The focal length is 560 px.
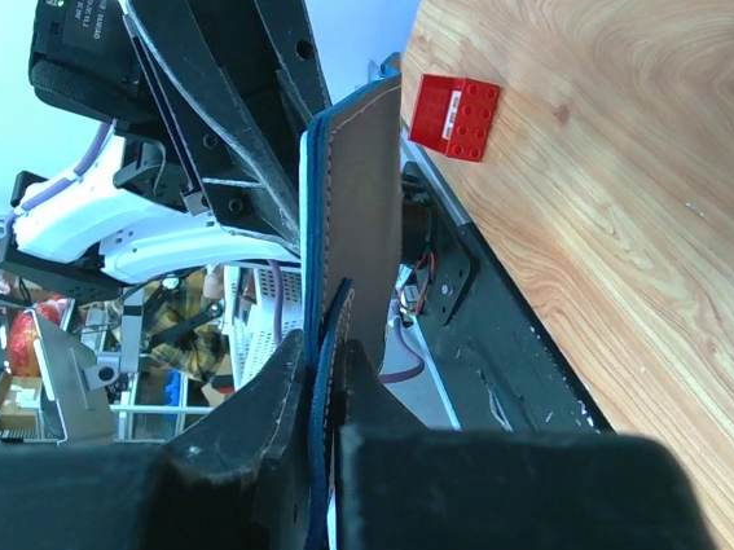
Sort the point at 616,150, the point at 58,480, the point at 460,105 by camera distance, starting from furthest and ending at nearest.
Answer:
1. the point at 460,105
2. the point at 616,150
3. the point at 58,480

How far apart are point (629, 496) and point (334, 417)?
0.06 meters

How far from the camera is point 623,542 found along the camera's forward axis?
0.03 metres

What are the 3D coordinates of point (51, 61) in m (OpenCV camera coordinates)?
(-0.157, -0.106, 0.270)

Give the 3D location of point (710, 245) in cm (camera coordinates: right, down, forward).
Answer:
(16.1, -1.4, 26.4)

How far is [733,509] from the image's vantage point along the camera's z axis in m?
0.24

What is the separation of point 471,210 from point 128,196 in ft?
0.91

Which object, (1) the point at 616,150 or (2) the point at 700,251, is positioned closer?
(2) the point at 700,251

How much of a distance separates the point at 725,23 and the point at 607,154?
0.09 meters

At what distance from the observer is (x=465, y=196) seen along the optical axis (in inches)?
19.49

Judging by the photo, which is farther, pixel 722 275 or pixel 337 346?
pixel 722 275

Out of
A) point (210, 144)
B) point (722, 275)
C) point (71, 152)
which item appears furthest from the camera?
point (71, 152)

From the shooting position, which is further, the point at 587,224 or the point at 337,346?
the point at 587,224

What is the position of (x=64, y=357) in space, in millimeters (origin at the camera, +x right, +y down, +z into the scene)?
(-442, 121, 791)

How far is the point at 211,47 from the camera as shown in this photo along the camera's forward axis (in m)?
0.21

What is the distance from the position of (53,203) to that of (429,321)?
0.34 m

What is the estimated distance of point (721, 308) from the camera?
255 mm

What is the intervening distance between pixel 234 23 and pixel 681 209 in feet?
0.75

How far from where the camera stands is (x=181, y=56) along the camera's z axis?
20.8 cm

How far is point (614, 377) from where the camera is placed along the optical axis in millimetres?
312

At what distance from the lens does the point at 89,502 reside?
0.03 metres

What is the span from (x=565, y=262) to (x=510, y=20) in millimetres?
219

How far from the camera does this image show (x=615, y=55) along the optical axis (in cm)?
33.5
